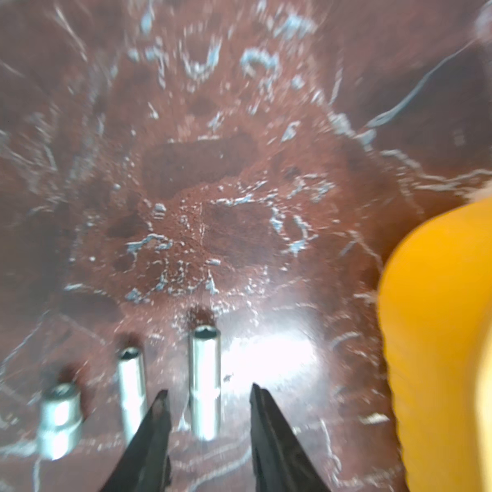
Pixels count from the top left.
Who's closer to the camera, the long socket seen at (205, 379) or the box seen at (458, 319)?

box

